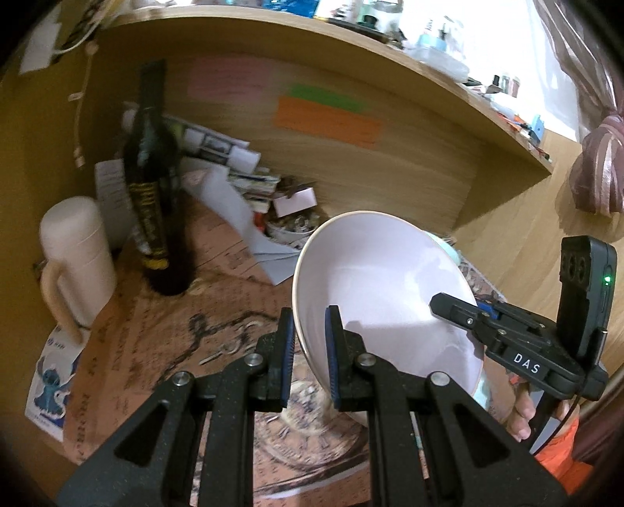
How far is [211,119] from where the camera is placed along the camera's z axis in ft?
1.19

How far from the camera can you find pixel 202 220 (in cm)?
30.5

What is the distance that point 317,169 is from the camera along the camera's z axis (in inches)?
18.22

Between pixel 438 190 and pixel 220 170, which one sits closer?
pixel 220 170

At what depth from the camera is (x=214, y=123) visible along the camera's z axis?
36.9 centimetres

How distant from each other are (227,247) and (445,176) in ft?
1.71

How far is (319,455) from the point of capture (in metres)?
0.16

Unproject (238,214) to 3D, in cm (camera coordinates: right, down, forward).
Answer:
(-10.5, -5.3, 33.3)

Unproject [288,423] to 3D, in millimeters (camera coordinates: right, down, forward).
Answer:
(-22, 164, 185)

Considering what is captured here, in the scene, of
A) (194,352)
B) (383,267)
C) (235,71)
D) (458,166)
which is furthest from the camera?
(458,166)

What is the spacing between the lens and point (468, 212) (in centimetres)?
54.2

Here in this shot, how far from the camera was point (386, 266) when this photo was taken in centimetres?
18.4

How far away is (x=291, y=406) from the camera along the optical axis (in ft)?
0.66

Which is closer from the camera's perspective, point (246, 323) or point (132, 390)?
point (132, 390)

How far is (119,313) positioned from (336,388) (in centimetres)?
29.1

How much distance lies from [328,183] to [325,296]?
37.3 cm

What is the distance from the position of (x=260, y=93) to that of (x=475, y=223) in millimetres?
583
